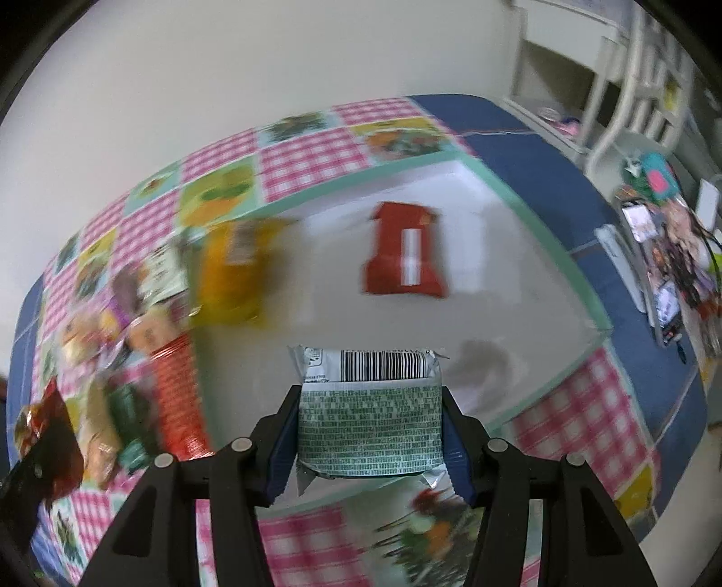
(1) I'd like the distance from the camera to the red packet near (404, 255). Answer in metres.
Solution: around 0.193 metres
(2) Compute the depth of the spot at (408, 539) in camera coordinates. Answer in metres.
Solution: around 0.135 metres
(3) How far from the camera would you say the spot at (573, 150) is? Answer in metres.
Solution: around 0.318 metres
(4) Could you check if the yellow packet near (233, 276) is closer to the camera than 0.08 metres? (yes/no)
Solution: no
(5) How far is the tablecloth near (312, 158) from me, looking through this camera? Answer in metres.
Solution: around 0.290 metres
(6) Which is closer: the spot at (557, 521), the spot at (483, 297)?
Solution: the spot at (557, 521)
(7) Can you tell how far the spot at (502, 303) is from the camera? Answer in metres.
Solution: around 0.202 metres
